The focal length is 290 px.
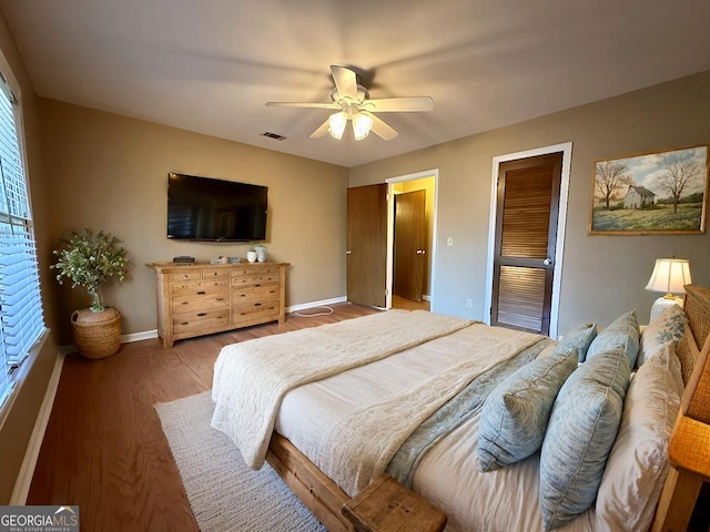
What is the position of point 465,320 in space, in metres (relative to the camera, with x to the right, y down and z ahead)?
(0.88, 0.44, 2.32)

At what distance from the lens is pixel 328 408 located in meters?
1.17

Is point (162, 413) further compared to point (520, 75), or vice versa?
point (520, 75)

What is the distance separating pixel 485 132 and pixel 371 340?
310 cm

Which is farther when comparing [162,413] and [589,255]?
[589,255]

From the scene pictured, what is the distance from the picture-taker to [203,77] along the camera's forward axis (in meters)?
2.42

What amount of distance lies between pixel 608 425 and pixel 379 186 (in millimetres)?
4387

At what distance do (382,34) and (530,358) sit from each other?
222 cm

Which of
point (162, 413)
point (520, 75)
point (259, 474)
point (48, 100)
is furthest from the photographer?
point (48, 100)

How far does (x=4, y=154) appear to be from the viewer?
1.69 m

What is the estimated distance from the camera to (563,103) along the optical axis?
2832mm

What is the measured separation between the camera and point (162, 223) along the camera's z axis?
138 inches

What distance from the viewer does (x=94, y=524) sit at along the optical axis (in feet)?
4.04

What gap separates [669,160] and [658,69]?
2.38 feet

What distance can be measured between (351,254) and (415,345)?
3.54m

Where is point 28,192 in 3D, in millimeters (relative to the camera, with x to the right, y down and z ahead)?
(-2452, -554, 2180)

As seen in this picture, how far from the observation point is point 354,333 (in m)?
2.03

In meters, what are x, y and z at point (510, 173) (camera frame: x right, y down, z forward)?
(1.83, -1.09, 3.42)

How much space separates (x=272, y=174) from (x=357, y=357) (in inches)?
141

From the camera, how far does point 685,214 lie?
239 cm

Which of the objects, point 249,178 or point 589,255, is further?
point 249,178

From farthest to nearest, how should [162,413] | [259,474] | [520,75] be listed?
[520,75], [162,413], [259,474]

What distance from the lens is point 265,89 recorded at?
258 cm
